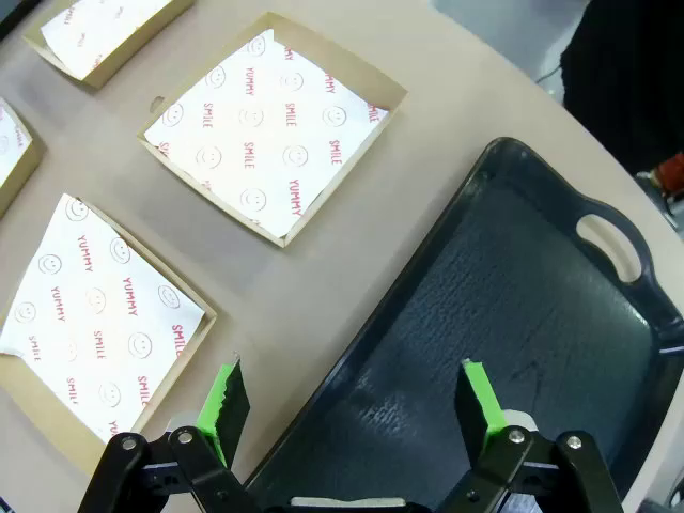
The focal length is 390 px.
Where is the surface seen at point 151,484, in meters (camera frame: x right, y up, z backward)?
(-0.052, -0.059, -0.083)

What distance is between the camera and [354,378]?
0.781ft

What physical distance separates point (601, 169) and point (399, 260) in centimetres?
22.0

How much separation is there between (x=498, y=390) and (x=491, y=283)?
77 mm

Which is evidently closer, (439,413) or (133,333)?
(133,333)

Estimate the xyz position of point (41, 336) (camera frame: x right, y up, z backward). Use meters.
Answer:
(-0.213, -0.049, -0.207)

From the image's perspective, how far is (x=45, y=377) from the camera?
0.206 meters

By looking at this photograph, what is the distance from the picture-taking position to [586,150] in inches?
11.71

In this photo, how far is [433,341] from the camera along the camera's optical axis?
25.0 cm

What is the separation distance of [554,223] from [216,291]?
0.259 meters

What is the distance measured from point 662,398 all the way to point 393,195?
1.020ft

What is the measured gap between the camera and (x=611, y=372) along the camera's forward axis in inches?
10.64

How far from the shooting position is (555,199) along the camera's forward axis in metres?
0.274

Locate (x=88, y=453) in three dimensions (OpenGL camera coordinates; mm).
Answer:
(-171, -124, -194)

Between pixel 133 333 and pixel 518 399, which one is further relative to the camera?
pixel 518 399

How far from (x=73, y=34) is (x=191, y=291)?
285mm

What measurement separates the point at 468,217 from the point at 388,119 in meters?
0.090

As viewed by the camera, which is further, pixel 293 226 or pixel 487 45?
pixel 487 45

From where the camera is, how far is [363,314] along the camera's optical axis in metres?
0.250

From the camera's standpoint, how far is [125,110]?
0.809ft

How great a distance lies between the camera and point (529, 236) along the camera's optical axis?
0.275m
